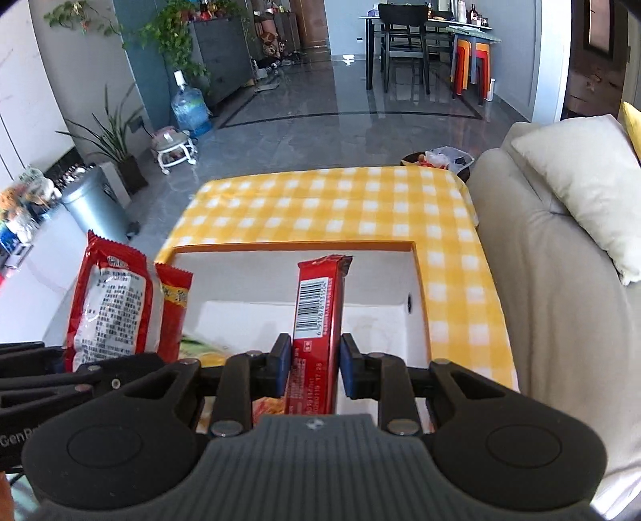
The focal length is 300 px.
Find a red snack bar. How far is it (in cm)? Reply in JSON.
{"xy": [310, 393], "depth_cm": 12.1}
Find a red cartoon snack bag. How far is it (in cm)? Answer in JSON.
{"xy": [130, 303], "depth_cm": 14.2}
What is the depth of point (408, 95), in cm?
222.7
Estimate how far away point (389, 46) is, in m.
1.981
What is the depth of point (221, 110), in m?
2.525
